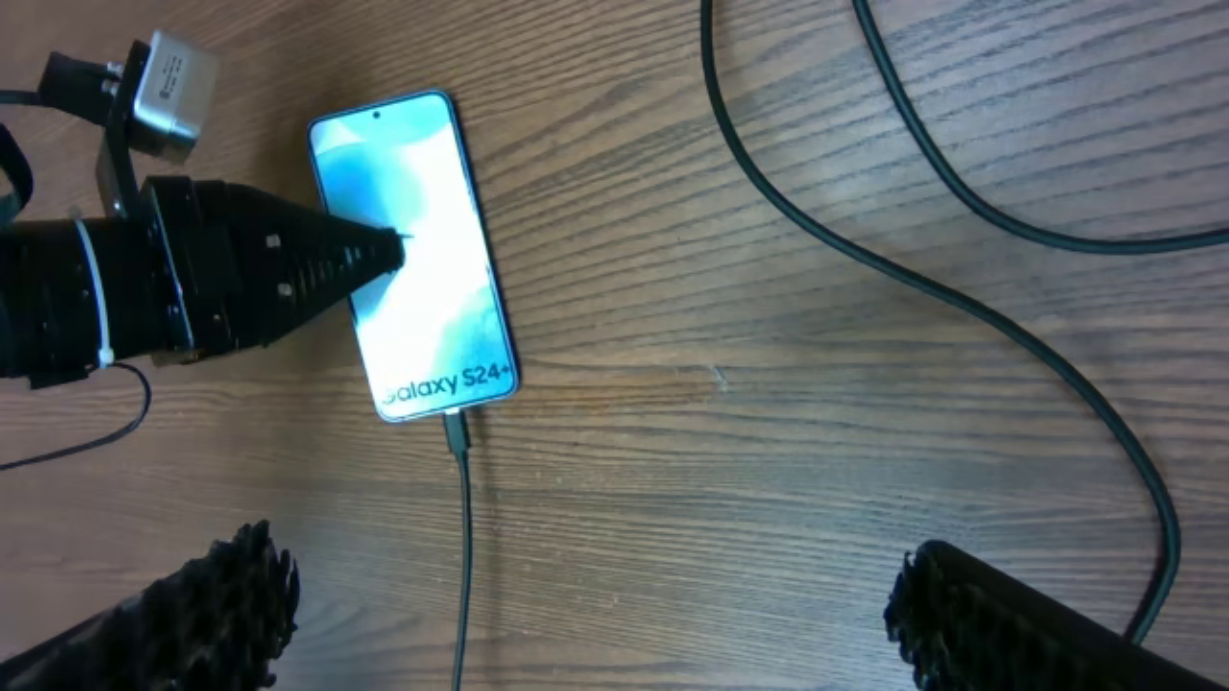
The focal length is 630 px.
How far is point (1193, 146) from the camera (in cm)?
20.0
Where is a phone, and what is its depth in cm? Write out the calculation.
Location: (390, 162)
Edge pixels: (375, 103), (450, 409)
Apparent size = √((450 − 375)² + (409 − 103)²) = 315 px
Real size ≈ 16.4 cm
Distance from the camera = focal length × real size / apparent size = 630 × 16.4 / 315 = 32.8 cm
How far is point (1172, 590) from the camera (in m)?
0.223
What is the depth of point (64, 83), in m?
0.241
